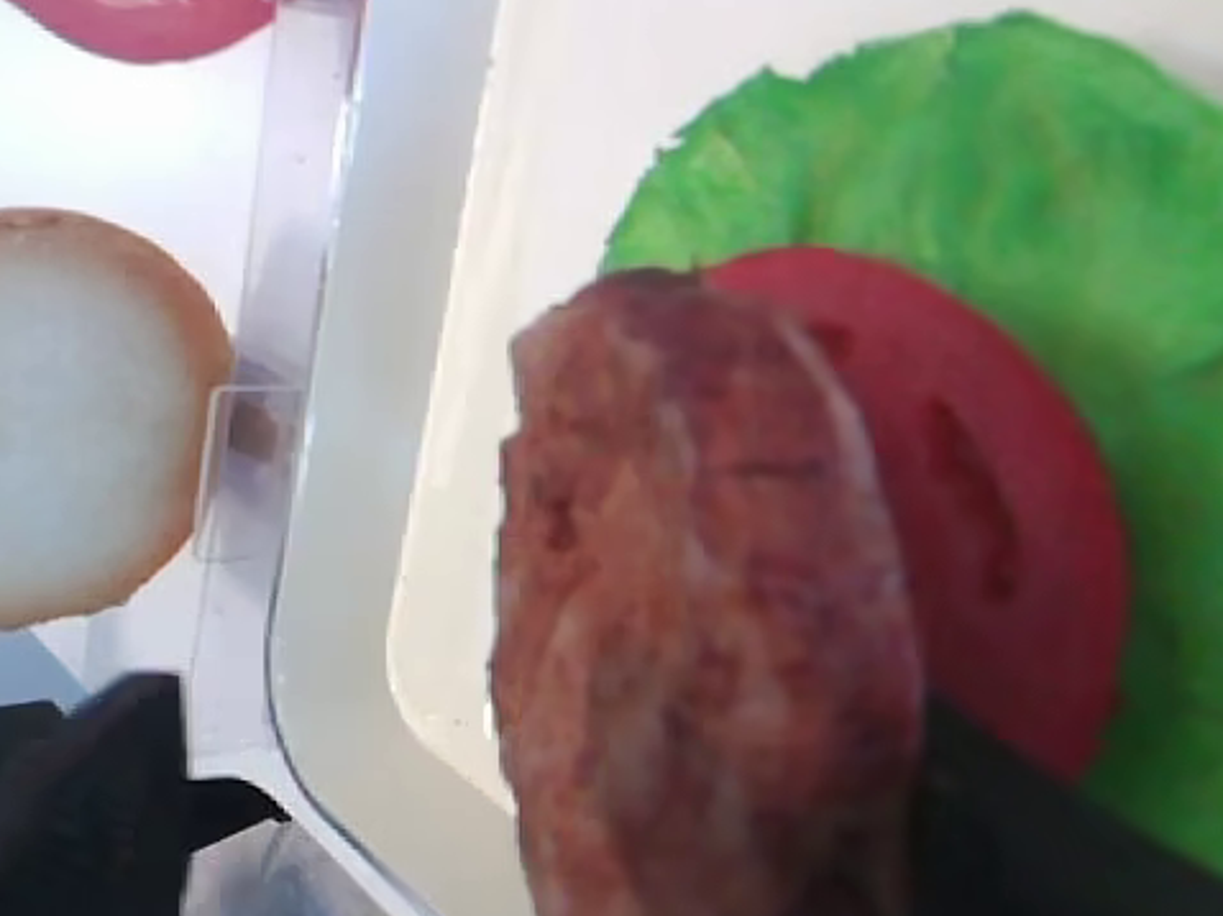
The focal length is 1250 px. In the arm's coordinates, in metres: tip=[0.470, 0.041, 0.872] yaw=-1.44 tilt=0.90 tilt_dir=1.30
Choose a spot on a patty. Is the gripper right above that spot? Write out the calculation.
Patty: at (712, 717)
Where the gripper would land: (945, 651)
Error right in the image ≈ 0.027 m (as if seen from straight overhead; perspective puts the point's pixel left of the landing spot)
Error up in the image ≈ 0.009 m (as if seen from straight overhead; perspective puts the point's pixel below the landing spot)
Image right, in the arm's axes = (cos(yaw), sin(yaw)) = (cos(-1.44), sin(-1.44)) = (0.130, -0.991)
Image up, in the arm's axes = (-sin(yaw), cos(yaw)) = (0.991, 0.130)
Move = error right · image right + error up · image up = 0.027 · (0.130, -0.991) + 0.009 · (0.991, 0.130) = (0.012, -0.026) m
New position = tip + move = (0.470, 0.041) + (0.012, -0.026) = (0.482, 0.015) m
Length of the move = √(0.012² + (-0.026)²) = 0.029 m
Lined up (within 0.02 m)? 0.029 ≥ 0.02, so no
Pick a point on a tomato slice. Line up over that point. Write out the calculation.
Tomato slice: at (1006, 548)
Where the gripper would land: (945, 651)
Error right in the image ≈ 0.026 m
Error up in the image ≈ 0.019 m
Image right, in the arm's axes = (cos(yaw), sin(yaw)) = (cos(-1.44), sin(-1.44)) = (0.130, -0.991)
Image up, in the arm's axes = (-sin(yaw), cos(yaw)) = (0.991, 0.130)
Move = error right · image right + error up · image up = 0.026 · (0.130, -0.991) + 0.019 · (0.991, 0.130) = (0.022, -0.023) m
New position = tip + move = (0.470, 0.041) + (0.022, -0.023) = (0.492, 0.018) m
Length of the move = √(0.022² + (-0.023)²) = 0.032 m
Lined up already (within 0.02 m)? 0.032 ≥ 0.02, so no
